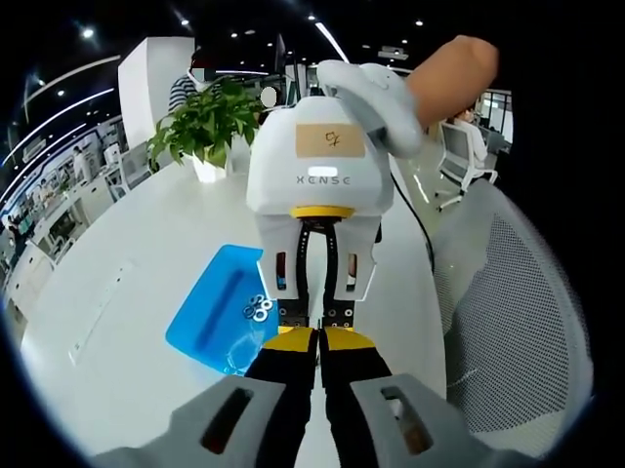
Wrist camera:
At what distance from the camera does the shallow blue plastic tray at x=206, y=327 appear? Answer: Roughly 230 millimetres.
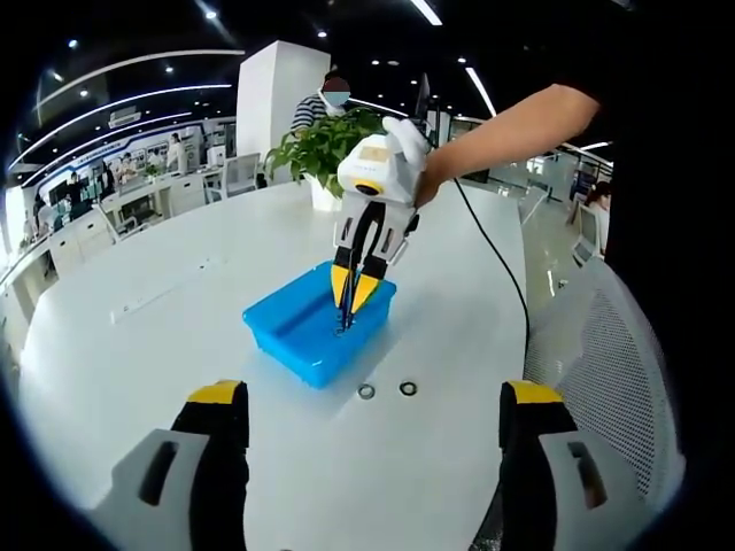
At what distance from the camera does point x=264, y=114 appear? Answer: Roughly 2410 millimetres.
